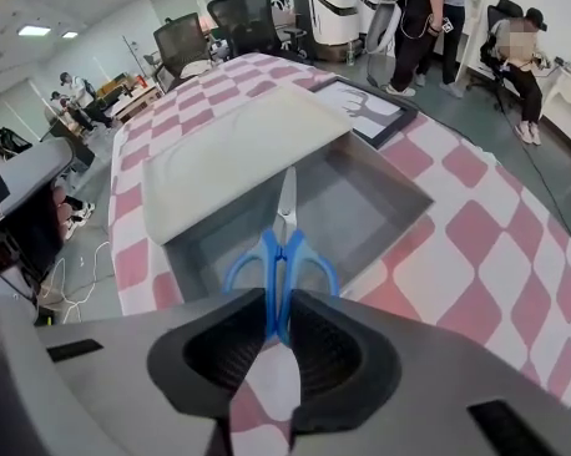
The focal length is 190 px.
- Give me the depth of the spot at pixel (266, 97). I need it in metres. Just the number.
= 0.226
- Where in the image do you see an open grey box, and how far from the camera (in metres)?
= (377, 204), 0.214 m
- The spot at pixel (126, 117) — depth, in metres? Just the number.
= 1.625
